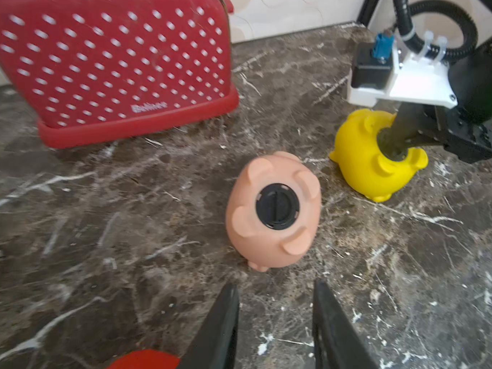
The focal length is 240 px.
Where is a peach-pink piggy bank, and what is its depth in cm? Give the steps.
Pixel: (274, 206)
Endpoints: (229, 200), (318, 223)
Apparent size = sqrt((318 - 229)**2 + (223 - 200)**2) = 92 px
Physical size ~ 9.1 cm
Distance from the camera = focal length * physical size / apparent size = 240 * 9.1 / 92 = 23.7 cm
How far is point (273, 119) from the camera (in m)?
0.436
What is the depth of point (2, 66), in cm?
24.4
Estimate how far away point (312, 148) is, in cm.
41.3
